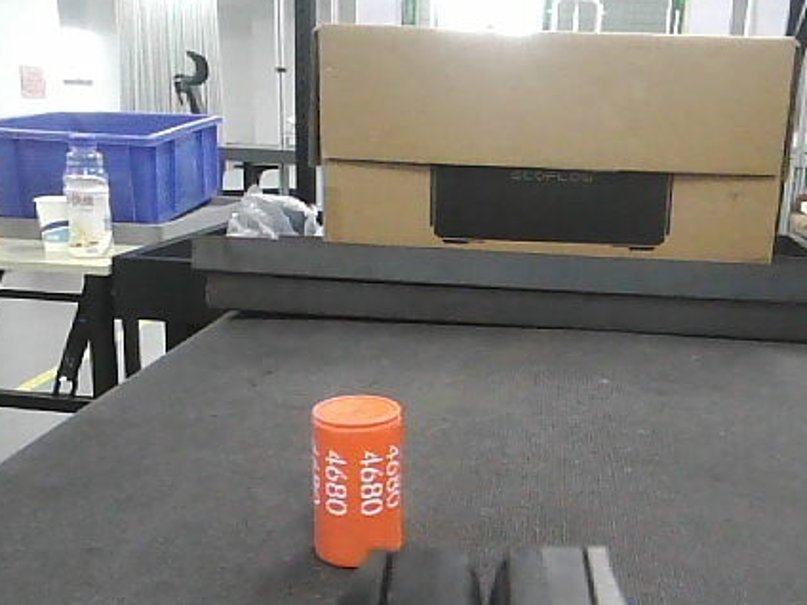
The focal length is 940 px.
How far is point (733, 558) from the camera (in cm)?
49.3
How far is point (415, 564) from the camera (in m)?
0.104
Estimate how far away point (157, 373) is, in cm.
80.0
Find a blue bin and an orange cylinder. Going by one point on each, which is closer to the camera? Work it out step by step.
Blue bin: at (162, 156), depth ≈ 173.1 cm
Orange cylinder: at (358, 430), depth ≈ 46.6 cm
Compare the depths: 46.6 < 173.1
Closer: orange cylinder
